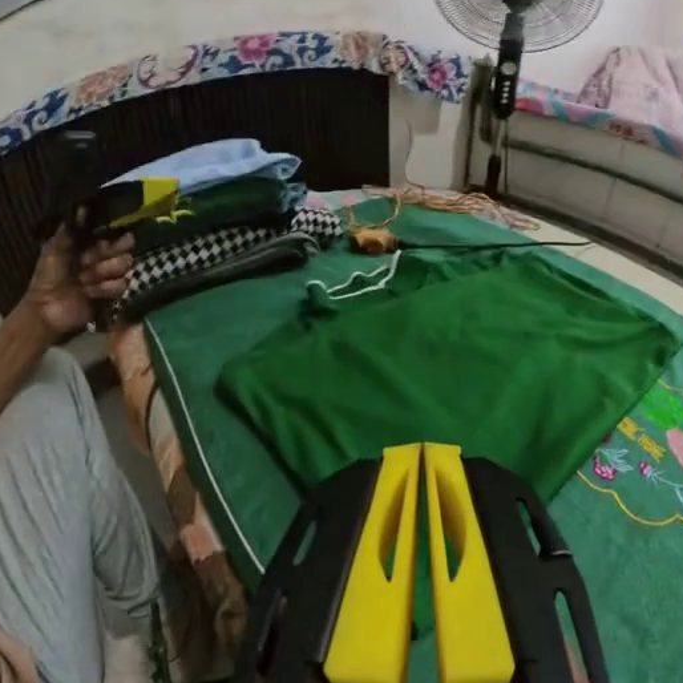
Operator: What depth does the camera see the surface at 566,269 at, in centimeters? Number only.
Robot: 88.6
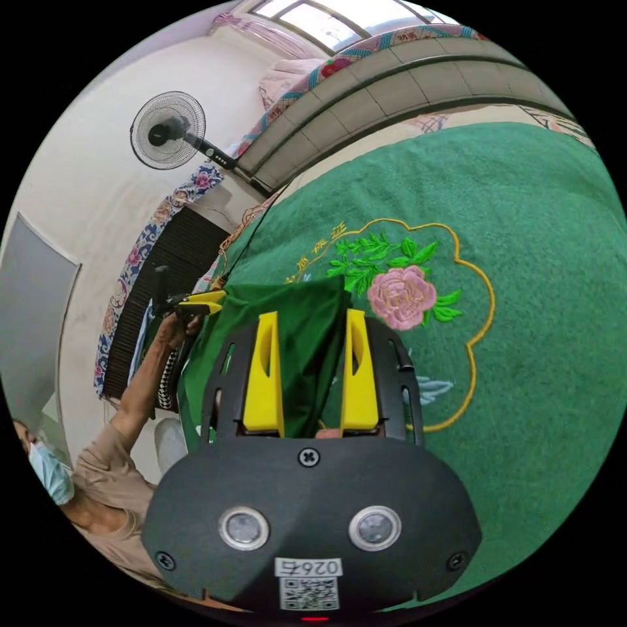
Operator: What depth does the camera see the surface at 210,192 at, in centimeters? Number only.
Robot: 142.0
